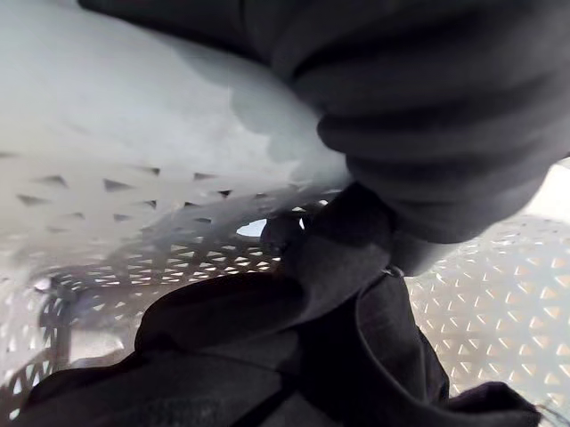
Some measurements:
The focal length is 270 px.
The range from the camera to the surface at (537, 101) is 5 centimetres.
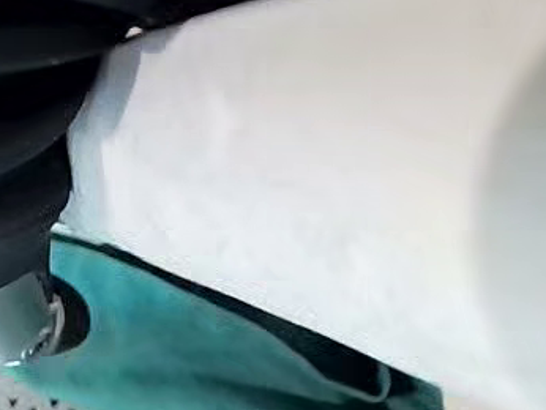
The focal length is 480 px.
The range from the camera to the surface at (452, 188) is 4 centimetres.
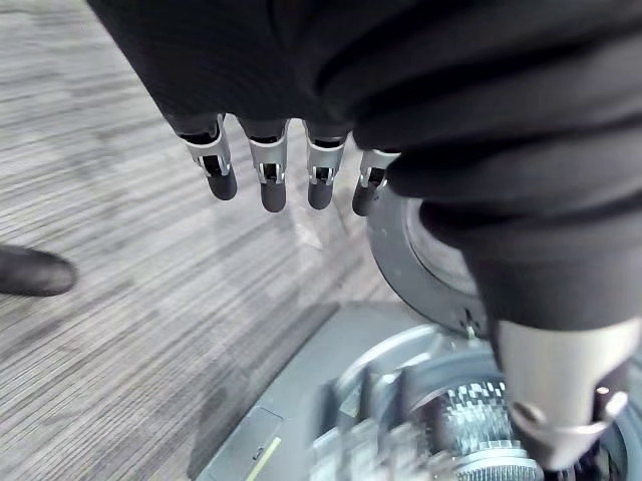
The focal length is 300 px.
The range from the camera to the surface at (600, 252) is 9 centimetres.
